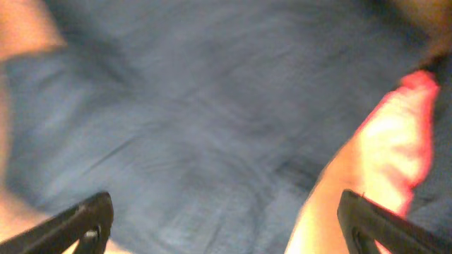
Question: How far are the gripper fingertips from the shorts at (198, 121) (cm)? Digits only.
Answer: 21.8

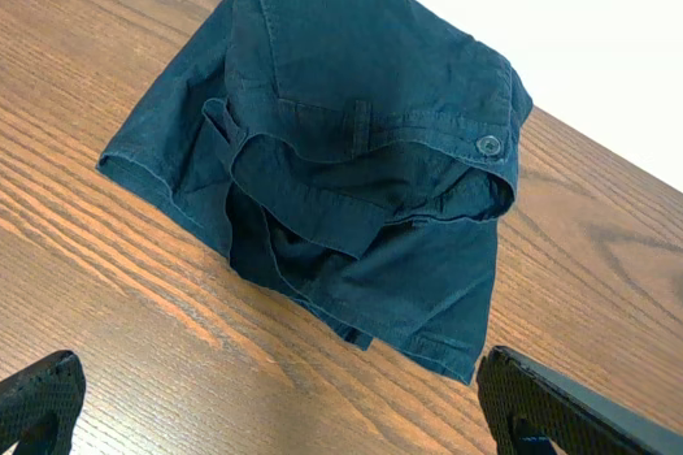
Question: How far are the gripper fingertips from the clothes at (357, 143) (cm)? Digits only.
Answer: 24.7

